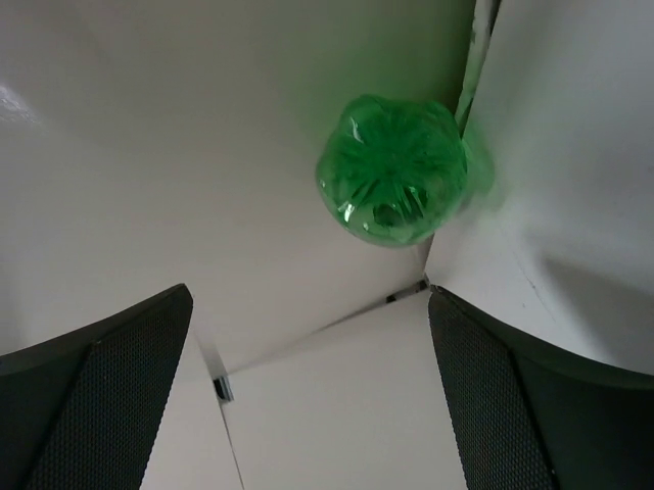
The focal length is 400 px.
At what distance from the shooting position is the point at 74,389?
0.081 meters

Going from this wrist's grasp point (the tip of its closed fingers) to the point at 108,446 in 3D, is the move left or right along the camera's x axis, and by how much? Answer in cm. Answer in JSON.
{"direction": "left", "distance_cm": 4.6}

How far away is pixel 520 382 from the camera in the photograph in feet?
0.268

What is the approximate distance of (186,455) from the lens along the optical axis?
2.983 feet

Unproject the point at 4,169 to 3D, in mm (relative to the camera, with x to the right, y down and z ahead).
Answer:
(-110, -28, 135)

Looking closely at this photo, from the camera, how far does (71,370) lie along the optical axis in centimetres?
8.0

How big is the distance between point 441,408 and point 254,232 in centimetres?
72.7

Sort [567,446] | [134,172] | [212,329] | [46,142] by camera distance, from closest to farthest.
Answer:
[567,446]
[46,142]
[134,172]
[212,329]

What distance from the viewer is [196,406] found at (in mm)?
925

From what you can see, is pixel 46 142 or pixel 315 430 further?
pixel 315 430

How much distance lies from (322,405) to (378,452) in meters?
0.152

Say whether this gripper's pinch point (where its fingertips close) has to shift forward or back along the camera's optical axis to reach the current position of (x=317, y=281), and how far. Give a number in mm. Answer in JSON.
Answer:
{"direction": "forward", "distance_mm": 299}

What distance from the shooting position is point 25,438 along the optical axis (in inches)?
2.69

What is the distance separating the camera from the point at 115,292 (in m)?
0.262

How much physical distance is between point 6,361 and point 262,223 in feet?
0.586

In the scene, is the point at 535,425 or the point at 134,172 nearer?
the point at 535,425

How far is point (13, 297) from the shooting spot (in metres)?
0.216

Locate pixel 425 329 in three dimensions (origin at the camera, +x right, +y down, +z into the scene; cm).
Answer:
(21.4, 17.0, 86.9)

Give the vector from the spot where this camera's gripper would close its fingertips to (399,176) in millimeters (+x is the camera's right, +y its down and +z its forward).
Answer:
(33, -44, -2)

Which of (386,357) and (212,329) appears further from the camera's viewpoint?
(386,357)

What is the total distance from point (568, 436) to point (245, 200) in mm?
182

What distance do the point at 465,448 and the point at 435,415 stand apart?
31.46 inches

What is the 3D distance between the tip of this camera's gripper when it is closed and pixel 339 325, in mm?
772

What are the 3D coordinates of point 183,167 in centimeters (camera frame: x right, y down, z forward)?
(-6.1, -3.5, 16.9)

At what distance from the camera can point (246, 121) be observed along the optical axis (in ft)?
0.516

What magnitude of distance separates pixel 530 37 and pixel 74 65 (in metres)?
0.122

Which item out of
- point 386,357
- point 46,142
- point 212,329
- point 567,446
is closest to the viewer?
point 567,446
